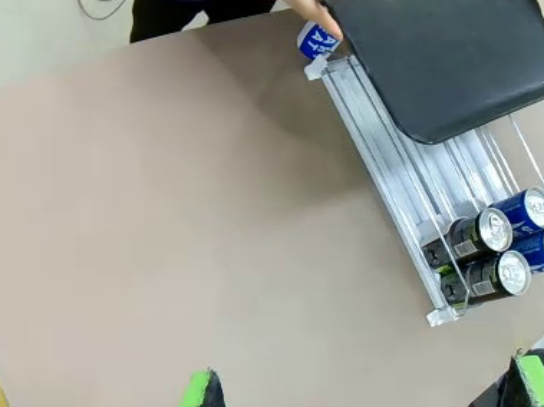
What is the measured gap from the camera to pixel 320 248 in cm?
61.2

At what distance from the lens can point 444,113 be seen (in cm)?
49.7

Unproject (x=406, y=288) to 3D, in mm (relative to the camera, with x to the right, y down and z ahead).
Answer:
(170, 108, 636)

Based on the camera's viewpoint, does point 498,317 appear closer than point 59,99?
No

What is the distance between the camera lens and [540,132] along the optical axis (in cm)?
82.9

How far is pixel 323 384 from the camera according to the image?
0.561 m

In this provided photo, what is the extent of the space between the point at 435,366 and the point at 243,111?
15.81 inches

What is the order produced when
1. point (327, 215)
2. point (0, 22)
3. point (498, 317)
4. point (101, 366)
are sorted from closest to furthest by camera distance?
1. point (101, 366)
2. point (327, 215)
3. point (498, 317)
4. point (0, 22)

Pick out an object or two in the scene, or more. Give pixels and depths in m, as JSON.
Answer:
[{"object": "table", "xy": [157, 252], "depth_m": 0.545}, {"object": "rack", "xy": [406, 174], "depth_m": 0.679}]

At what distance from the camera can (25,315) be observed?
1.569 ft

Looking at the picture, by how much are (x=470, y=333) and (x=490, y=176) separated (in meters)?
0.242

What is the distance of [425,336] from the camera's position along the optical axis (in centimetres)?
62.5

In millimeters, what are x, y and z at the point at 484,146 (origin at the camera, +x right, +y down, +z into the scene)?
(326, -91, 756)

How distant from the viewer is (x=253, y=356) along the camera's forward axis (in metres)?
0.546

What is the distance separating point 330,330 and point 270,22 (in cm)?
41.6

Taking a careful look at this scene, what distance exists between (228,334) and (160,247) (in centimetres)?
11.9

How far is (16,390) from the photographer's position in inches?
17.82

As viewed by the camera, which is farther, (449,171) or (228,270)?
(449,171)
